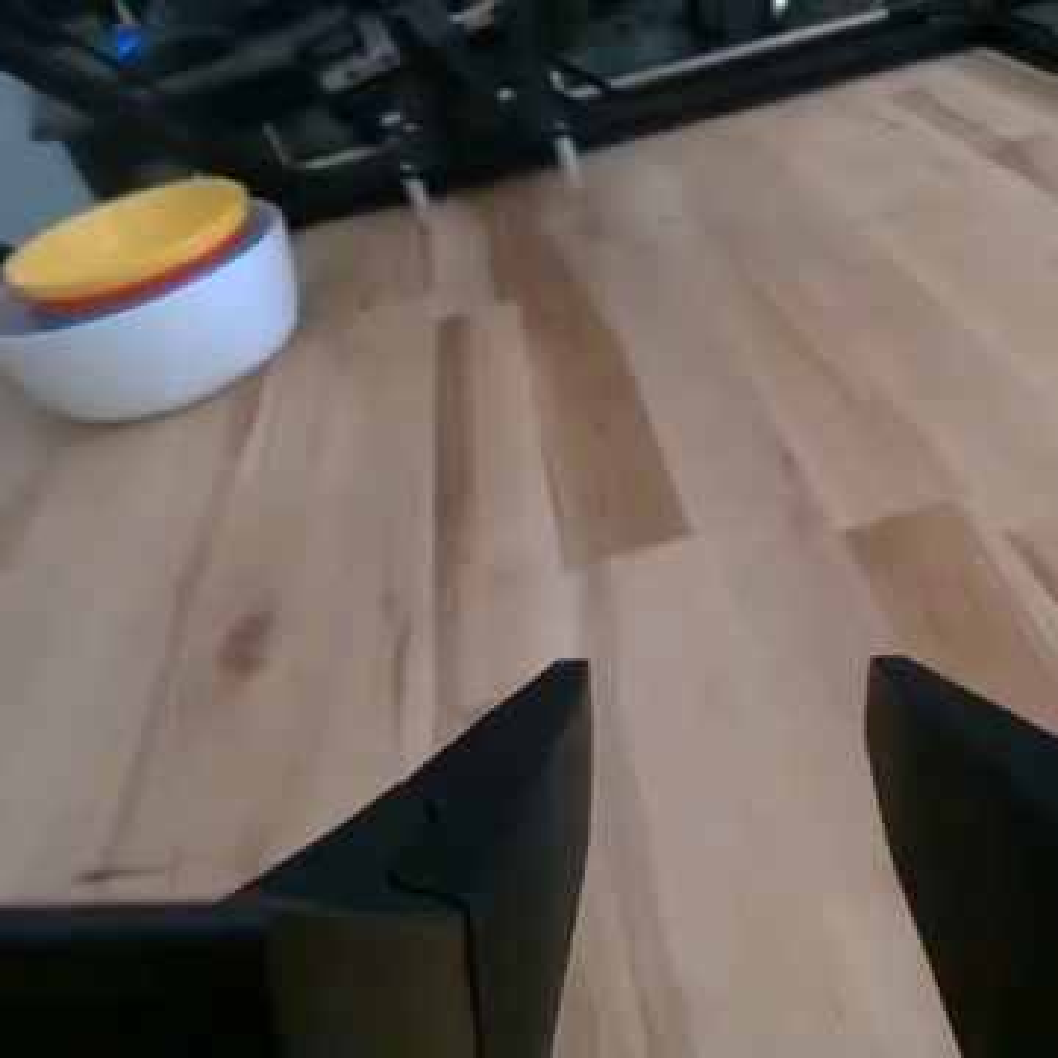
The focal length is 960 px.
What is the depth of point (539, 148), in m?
0.66
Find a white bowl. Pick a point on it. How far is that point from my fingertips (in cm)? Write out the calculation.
Where the fingertips would meet: pixel (755, 694), depth ≈ 10.9 cm
White bowl: pixel (136, 348), depth ≈ 44.0 cm
Forward = object depth - fingertip depth = 44.0 - 10.9 = 33.1 cm
Right of the fingertips ≈ -25.4 cm
Down from the fingertips ≈ -10.3 cm
Total distance = sqrt(forward^2 + right^2 + down^2) = sqrt(33.1^2 + (-25.4)^2 + (-10.3)^2) = 43.0 cm
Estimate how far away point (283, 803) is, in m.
0.27
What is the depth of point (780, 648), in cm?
27.5
